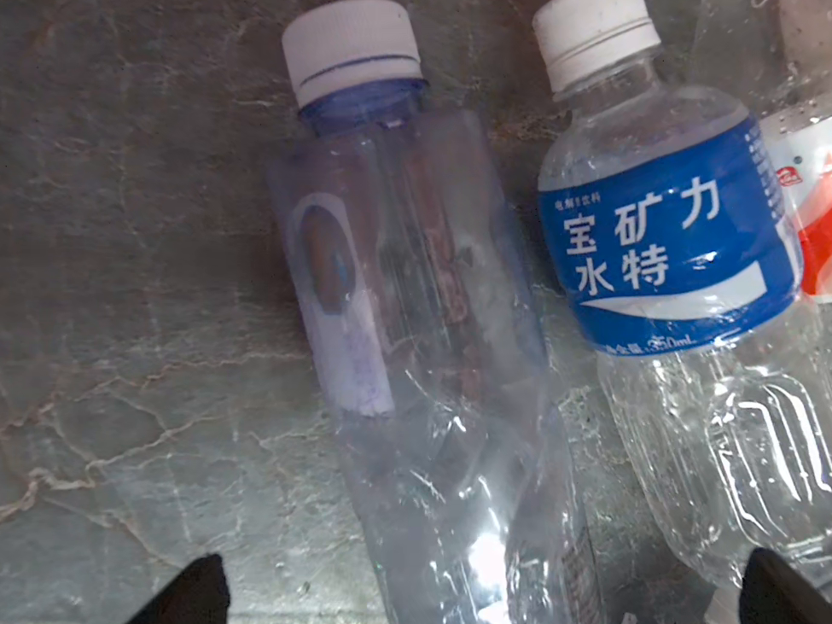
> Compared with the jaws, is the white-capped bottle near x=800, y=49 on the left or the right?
Right for the white-capped bottle near x=800, y=49.
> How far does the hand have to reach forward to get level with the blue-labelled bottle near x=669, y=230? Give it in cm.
It's 6.4 cm.
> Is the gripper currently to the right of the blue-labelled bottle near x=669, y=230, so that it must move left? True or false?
false
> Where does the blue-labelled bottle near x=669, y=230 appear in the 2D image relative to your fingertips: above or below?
In the 2D image, the blue-labelled bottle near x=669, y=230 is above the fingertips.
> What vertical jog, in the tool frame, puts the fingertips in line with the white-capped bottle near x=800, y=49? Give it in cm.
Move the gripper 6.4 cm up.
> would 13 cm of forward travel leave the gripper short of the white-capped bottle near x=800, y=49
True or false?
false
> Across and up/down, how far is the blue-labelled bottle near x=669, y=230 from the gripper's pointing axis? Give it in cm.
You'd move 4.6 cm right and 3.1 cm up.
